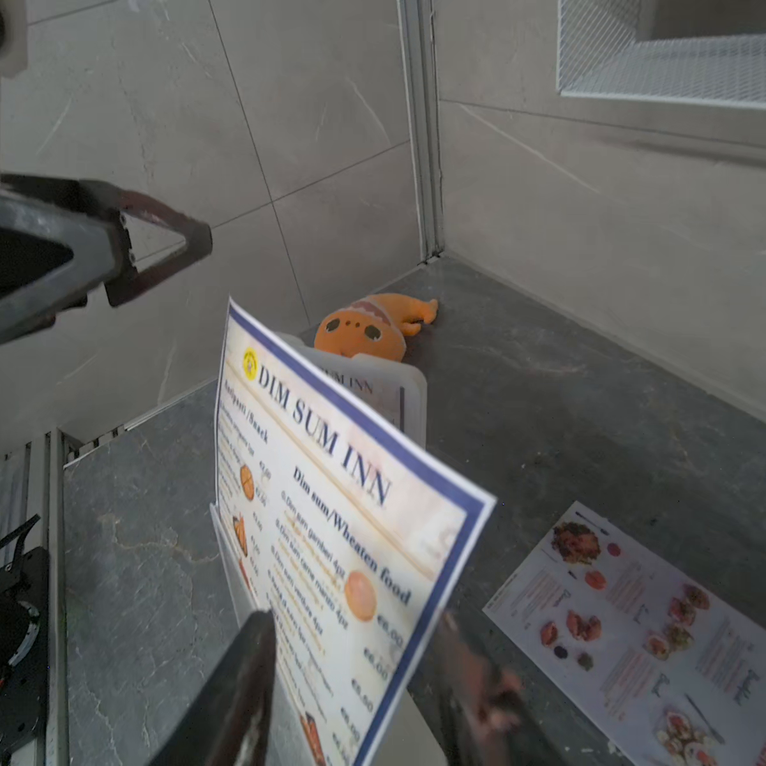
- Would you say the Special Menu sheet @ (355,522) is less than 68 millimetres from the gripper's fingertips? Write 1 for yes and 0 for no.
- 1
